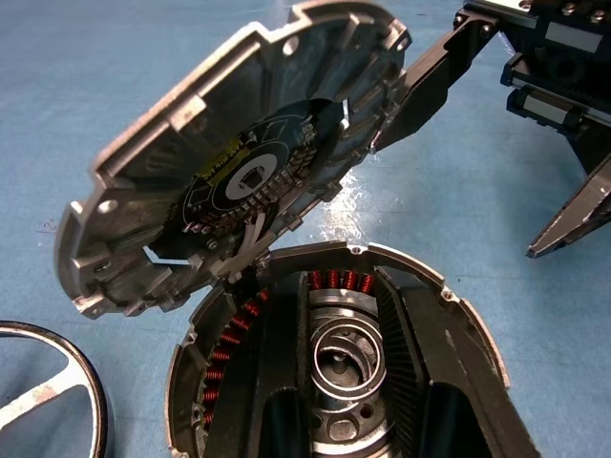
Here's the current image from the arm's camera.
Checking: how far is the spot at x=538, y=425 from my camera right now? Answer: about 4.8 inches
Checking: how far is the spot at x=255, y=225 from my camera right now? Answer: about 4.4 inches
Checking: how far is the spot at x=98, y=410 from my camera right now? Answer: about 4.7 inches
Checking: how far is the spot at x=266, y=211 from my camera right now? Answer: about 4.3 inches
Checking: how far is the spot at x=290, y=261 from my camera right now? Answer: about 5.0 inches
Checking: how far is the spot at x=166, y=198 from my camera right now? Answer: about 2.6 inches
